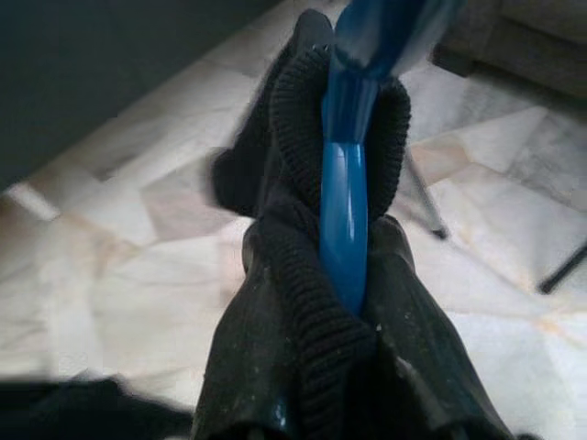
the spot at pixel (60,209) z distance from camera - 0.990 meters
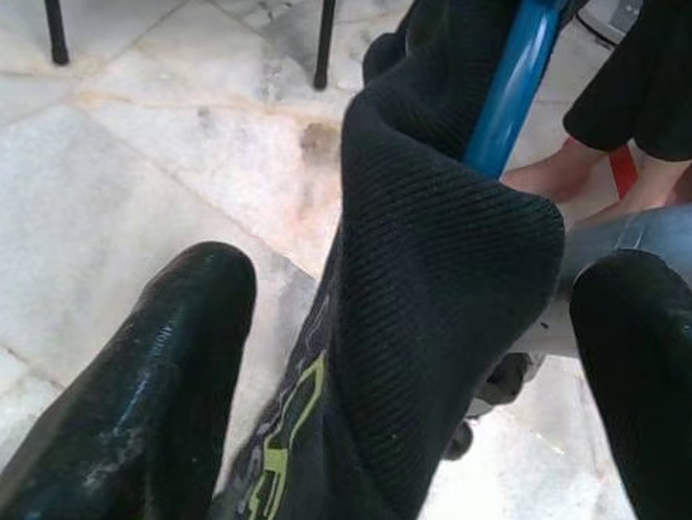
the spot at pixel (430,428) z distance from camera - 0.076 meters
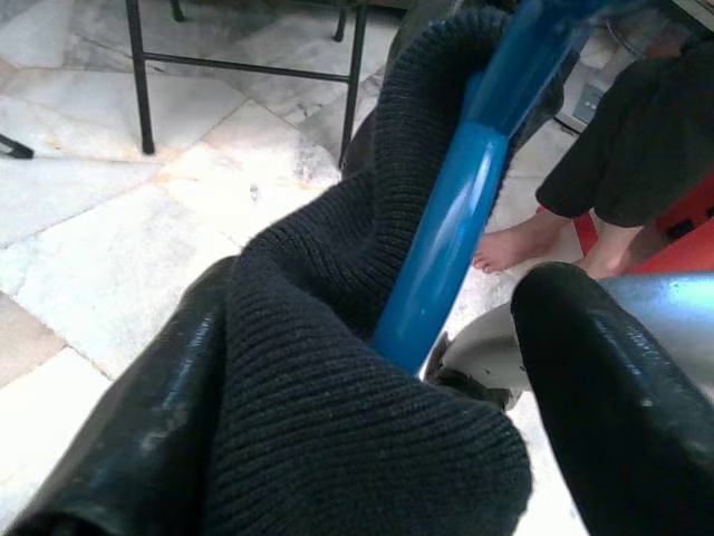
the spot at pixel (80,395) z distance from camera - 0.696 meters
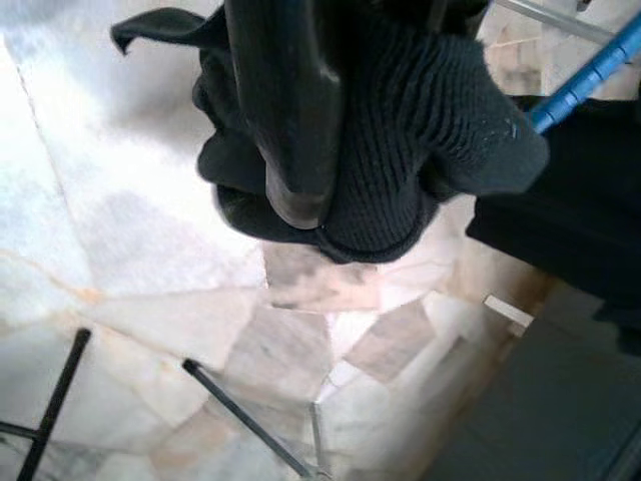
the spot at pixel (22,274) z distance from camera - 0.648 meters
